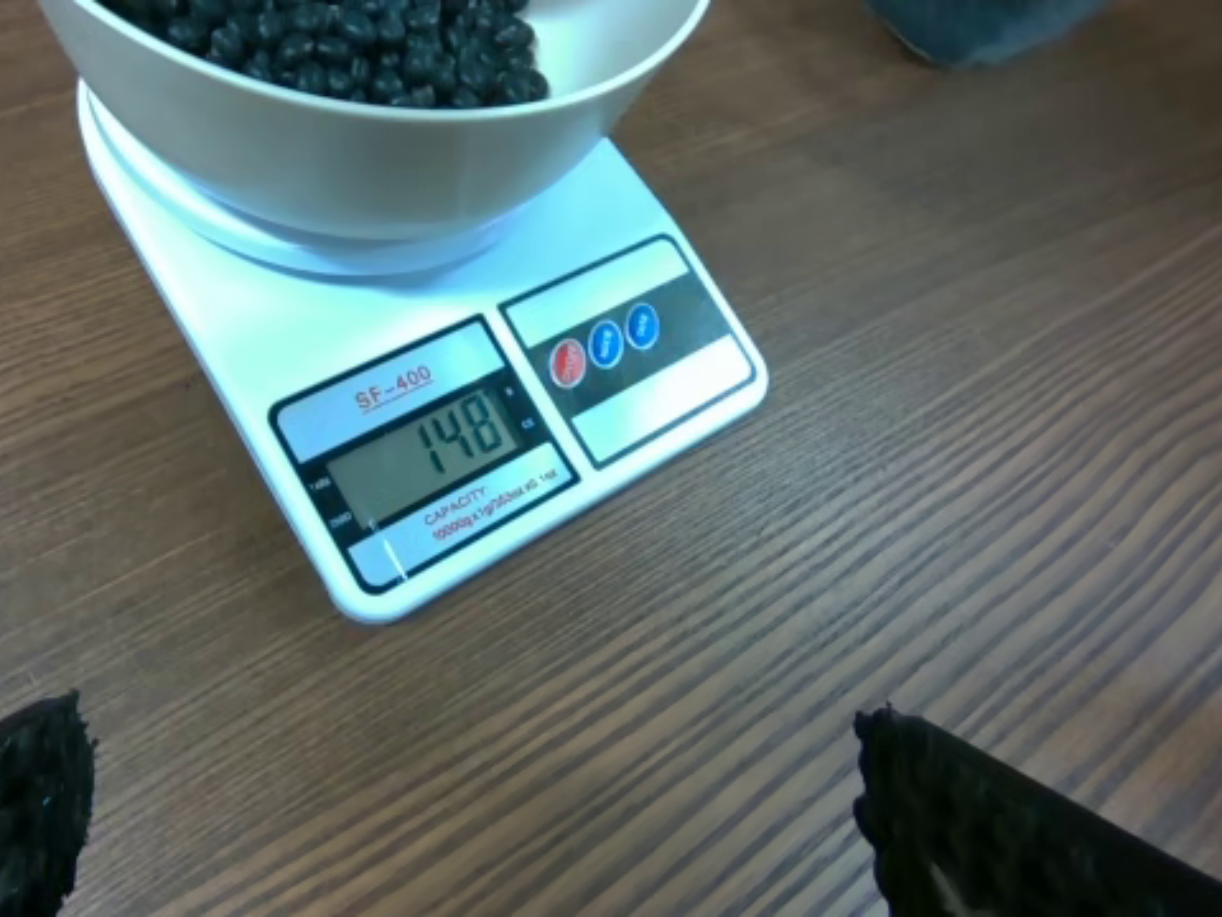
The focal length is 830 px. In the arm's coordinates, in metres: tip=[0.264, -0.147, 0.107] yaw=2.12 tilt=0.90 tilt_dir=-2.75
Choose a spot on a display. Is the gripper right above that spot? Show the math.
Display: pixel (459, 436)
Spot straight below the gripper: (392, 795)
Offset right in the image ≈ 0.011 m
Offset up in the image ≈ 0.089 m
Image right, in the arm's axes = (cos(yaw), sin(yaw)) = (cos(2.12), sin(2.12)) = (-0.522, 0.853)
Image up, in the arm's axes = (-sin(yaw), cos(yaw)) = (-0.853, -0.522)
Move = offset right × image right + offset up × image up = 0.011 × (-0.522, 0.853) + 0.089 × (-0.853, -0.522) = (-0.082, -0.037) m
Target = tip + move = (0.264, -0.147) + (-0.082, -0.037) = (0.182, -0.184) m
Distance to move = √((-0.082)² + (-0.037)²) = 0.090 m
Lined up (within 0.02 m)? 0.090 ≥ 0.02, so no
